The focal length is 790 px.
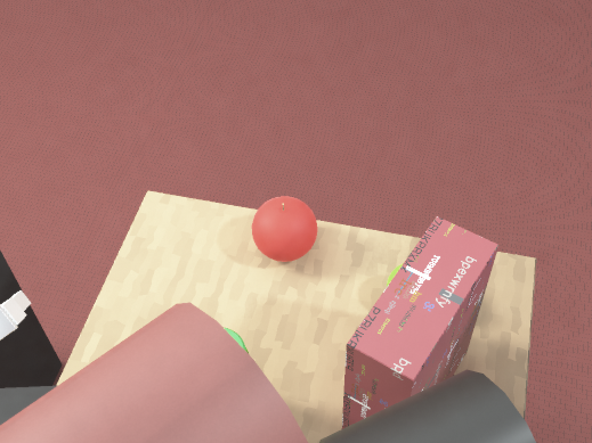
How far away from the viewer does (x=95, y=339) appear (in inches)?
35.62

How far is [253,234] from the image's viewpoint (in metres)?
0.939

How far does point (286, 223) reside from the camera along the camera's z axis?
0.915m

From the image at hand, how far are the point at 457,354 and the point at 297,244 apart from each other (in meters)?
0.226

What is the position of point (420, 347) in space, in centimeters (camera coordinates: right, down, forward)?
(10.4, 10.6, 65.8)

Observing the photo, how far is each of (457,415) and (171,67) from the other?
180.9 cm

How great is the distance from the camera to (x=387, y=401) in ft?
2.275

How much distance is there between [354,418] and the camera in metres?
0.761

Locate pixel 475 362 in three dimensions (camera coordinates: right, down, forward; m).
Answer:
(0.200, 0.158, 0.874)

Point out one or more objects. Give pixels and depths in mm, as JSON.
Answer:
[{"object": "box", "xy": [419, 321], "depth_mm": 674}]

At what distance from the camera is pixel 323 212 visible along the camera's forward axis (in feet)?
5.961

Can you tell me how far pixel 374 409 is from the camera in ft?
2.361

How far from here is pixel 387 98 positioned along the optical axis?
2050 millimetres
